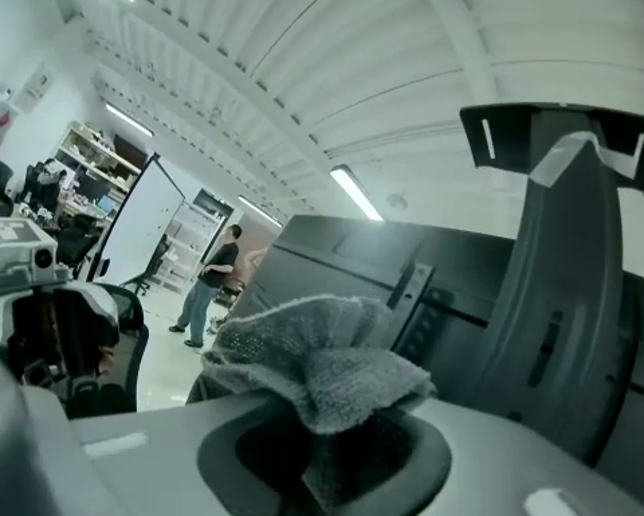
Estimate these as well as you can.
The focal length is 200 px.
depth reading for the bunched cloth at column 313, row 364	0.2 feet
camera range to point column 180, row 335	8.3 feet
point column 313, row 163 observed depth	7.2 feet
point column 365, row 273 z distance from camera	1.0 feet
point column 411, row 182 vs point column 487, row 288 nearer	point column 487, row 288
